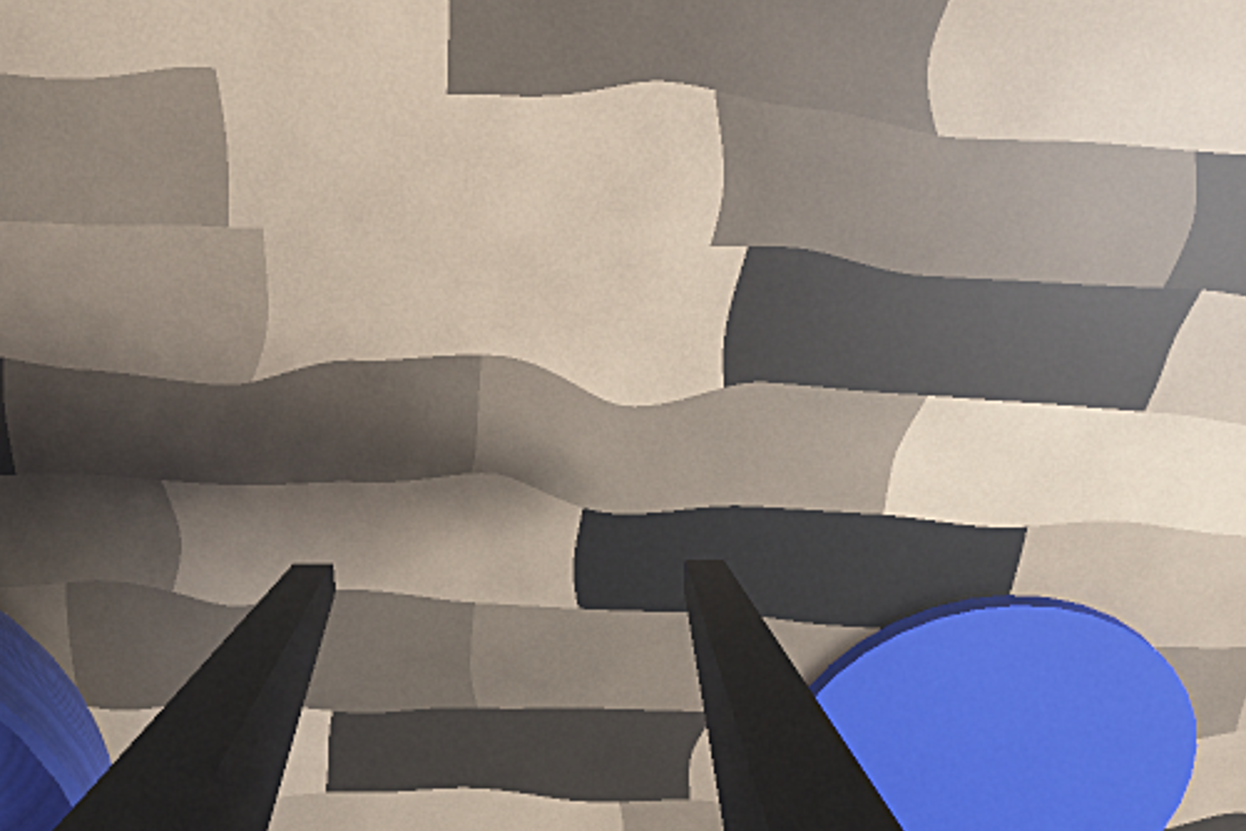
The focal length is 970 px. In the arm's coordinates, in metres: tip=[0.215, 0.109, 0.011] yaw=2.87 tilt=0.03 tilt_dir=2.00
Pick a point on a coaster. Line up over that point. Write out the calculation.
Coaster: at (1015, 747)
Spot straight below the gripper: (512, 497)
Gap right in the image ≈ 0.117 m
Gap up in the image ≈ -0.069 m
Image right, in the arm's axes = (cos(yaw), sin(yaw)) = (cos(2.87), sin(2.87)) = (-0.963, 0.268)
Image up, in the arm's axes = (-sin(yaw), cos(yaw)) = (-0.268, -0.963)
Move = gap right × image right + gap up × image up = 0.117 × (-0.963, 0.268) + (-0.069) × (-0.268, -0.963) = (-0.094, 0.098) m
Target = tip + move = (0.215, 0.109) + (-0.094, 0.098) = (0.121, 0.207) m
Length of the move = √((-0.094)² + 0.098²) = 0.136 m
Lined up to begin with (within 0.02 m)? 0.136 ≥ 0.02, so no
